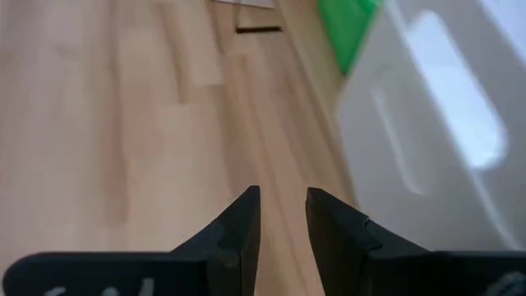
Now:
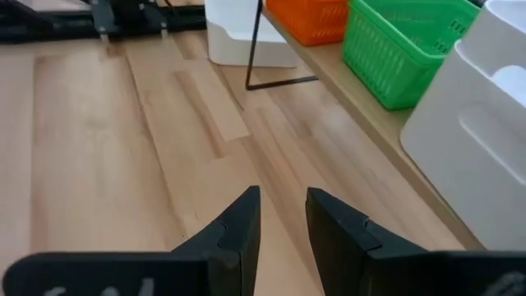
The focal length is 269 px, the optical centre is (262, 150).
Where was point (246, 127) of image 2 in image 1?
[222, 75]
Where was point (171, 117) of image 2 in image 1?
[144, 54]
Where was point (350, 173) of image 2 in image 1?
[322, 142]
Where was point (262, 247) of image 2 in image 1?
[201, 201]
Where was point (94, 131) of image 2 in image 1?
[62, 59]
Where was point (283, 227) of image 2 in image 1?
[229, 185]
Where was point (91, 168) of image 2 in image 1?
[52, 97]
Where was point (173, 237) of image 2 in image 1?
[115, 176]
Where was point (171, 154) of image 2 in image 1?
[134, 94]
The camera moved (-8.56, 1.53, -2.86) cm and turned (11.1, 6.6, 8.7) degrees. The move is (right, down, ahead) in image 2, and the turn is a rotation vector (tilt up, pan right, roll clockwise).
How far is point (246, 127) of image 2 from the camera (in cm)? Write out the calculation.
In image 1: (222, 75)
Lens distortion: small
Corrected for the turn = (222, 75) rotated by (-11.1, -6.6, -8.7) degrees = (184, 137)
Shift in x = 184 − 246 = -62 px
Pixels from centre = 184 − 262 = -78 px
Depth = (focal length × move right − pixels from centre × move ahead) ÷ shift = (269 × (-8.56) − (-78) × (-2.86)) ÷ (-62) = (-2302.64 − 223.08) ÷ (-62) = -2525.72 ÷ (-62) = 40.7 cm
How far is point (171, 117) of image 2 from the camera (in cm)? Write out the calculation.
In image 1: (144, 54)
Lens distortion: small
Corrected for the turn = (144, 54) rotated by (-11.1, -6.6, -8.7) degrees = (101, 127)
Shift in x = 101 − 171 = -70 px
Pixels from centre = 101 − 262 = -161 px
Depth = (focal length × move right − pixels from centre × move ahead) ÷ shift = (269 × (-8.56) − (-161) × (-2.86)) ÷ (-70) = (-2302.64 − 460.46) ÷ (-70) = -2763.1 ÷ (-70) = 39.5 cm
